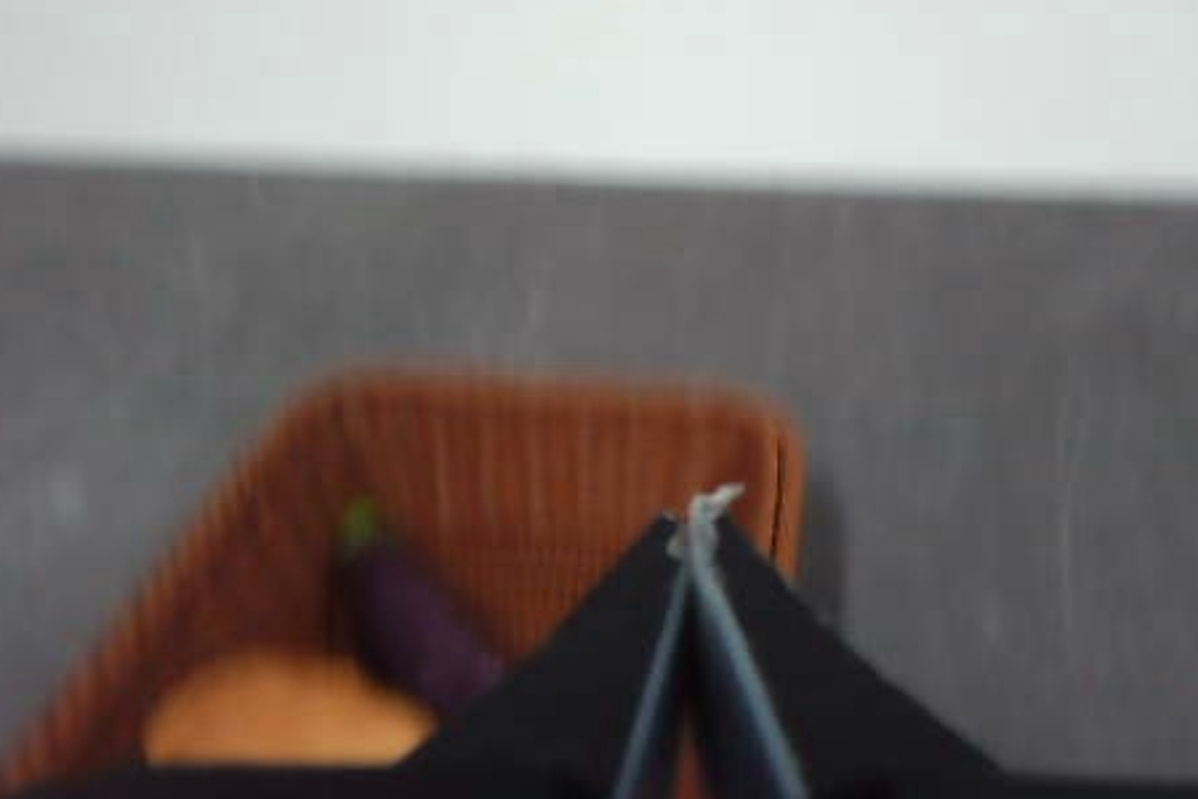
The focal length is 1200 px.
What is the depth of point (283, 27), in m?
0.748
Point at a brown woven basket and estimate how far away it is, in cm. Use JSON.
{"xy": [520, 483], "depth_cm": 46.1}
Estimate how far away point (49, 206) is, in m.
0.727
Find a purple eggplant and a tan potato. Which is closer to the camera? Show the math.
Purple eggplant: at (413, 643), depth: about 35.9 cm
Tan potato: at (262, 704), depth: about 31.4 cm
Depths: 31.4 < 35.9
Closer: tan potato
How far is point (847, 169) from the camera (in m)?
0.774
